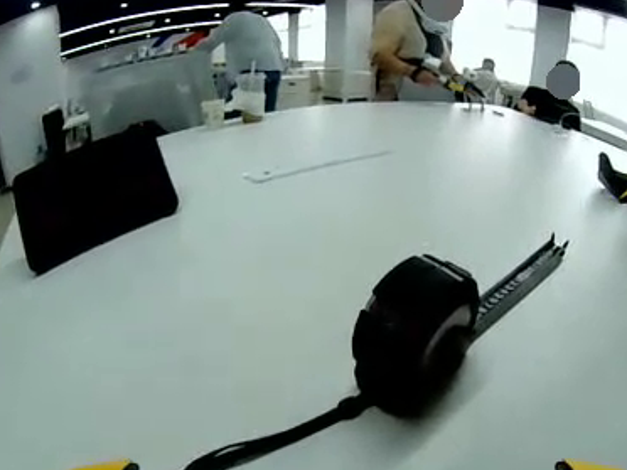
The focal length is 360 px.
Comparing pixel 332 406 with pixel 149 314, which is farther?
pixel 149 314

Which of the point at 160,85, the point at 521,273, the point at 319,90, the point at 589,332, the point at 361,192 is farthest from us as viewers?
the point at 319,90

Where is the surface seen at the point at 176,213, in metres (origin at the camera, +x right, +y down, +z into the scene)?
(-0.193, -0.036, 0.479)

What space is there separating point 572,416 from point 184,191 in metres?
0.578

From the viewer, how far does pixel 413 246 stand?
380 mm

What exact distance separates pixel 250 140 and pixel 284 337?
0.644 metres

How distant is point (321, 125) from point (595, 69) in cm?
530.9

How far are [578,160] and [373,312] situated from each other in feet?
3.441

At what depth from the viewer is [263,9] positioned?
6095mm

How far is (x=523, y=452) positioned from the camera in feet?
0.533

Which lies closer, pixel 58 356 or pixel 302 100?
pixel 58 356

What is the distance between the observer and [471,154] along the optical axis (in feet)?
2.424

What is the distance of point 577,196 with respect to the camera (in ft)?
1.857

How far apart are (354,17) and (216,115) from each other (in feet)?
18.691

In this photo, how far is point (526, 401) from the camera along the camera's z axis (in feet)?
0.644

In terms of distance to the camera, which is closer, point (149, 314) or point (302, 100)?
point (149, 314)

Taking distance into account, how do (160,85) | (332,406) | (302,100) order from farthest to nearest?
(302,100) > (160,85) > (332,406)

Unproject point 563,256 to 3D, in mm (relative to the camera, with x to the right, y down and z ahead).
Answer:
(310, 15, 366)

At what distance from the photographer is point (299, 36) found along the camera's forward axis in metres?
6.038

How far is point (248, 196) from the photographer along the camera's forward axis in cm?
51.1

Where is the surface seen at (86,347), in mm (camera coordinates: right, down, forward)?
(-203, 87, 257)

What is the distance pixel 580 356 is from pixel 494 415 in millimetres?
120

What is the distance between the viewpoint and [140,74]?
1029mm
